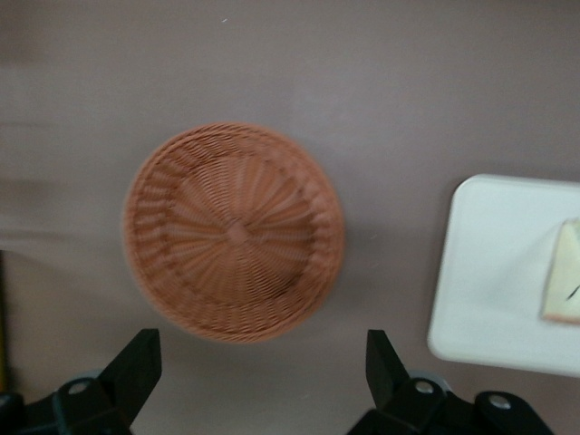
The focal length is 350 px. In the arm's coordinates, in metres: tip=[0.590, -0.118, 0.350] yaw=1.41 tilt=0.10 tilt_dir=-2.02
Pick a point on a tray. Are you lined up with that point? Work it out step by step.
Tray: pixel (481, 272)
Where the gripper would land: (304, 226)
Error right in the picture ≈ 0.249 m
Error up in the picture ≈ -0.067 m
Picture right, in the arm's axes = (cos(yaw), sin(yaw)) = (cos(1.41), sin(1.41)) = (0.160, 0.987)
Picture up, in the arm's axes = (-sin(yaw), cos(yaw)) = (-0.987, 0.160)
Move = error right · picture right + error up · picture up = 0.249 · (0.160, 0.987) + (-0.067) · (-0.987, 0.160) = (0.106, 0.235) m
Goal = tip + move = (0.590, -0.118) + (0.106, 0.235) = (0.696, 0.117) m
Length of the move = √(0.106² + 0.235²) = 0.258 m
Lined up (within 0.02 m)? 0.258 ≥ 0.02, so no
